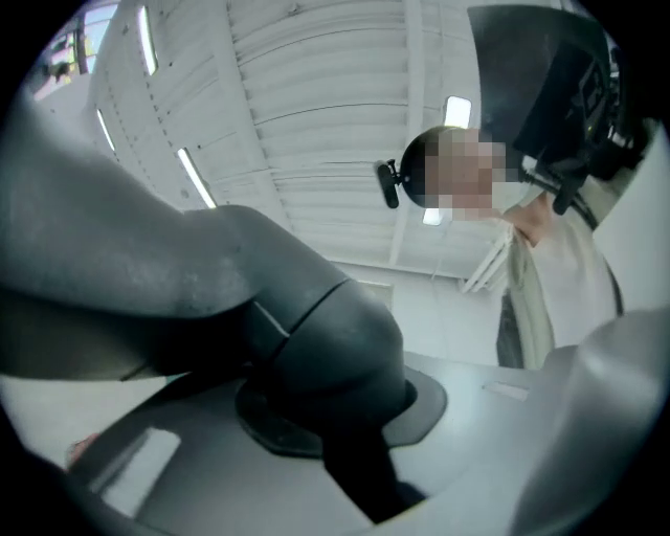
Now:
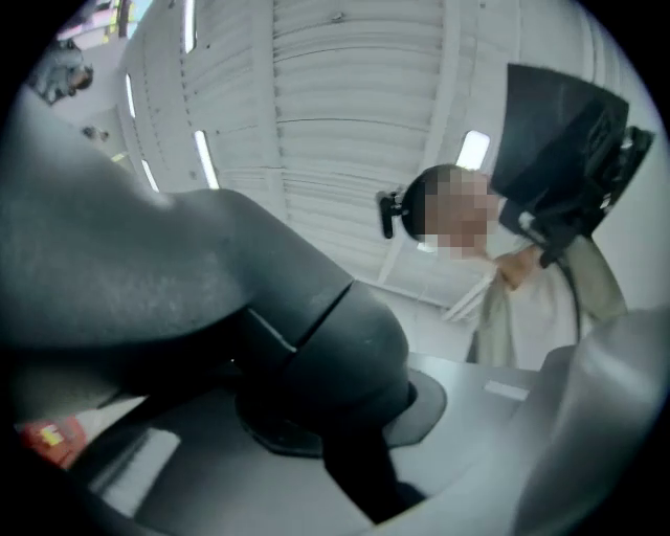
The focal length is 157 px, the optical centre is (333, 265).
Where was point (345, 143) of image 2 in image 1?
[328, 131]
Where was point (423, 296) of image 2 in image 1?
[436, 271]
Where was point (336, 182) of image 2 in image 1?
[327, 172]
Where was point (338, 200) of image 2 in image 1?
[332, 189]
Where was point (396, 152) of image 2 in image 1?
[380, 129]
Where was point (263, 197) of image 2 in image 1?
[258, 201]
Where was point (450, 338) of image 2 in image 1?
[474, 311]
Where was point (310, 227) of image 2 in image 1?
[310, 222]
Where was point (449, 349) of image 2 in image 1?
[475, 323]
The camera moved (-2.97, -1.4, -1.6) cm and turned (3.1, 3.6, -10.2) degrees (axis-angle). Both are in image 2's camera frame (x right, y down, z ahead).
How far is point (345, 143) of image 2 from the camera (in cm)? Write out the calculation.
In image 1: (328, 131)
Lens distortion: too large to triangulate
Depth ≈ 135.8 cm
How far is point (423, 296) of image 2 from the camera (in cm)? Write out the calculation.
In image 1: (436, 271)
Lens distortion: too large to triangulate
Depth ≈ 226.4 cm
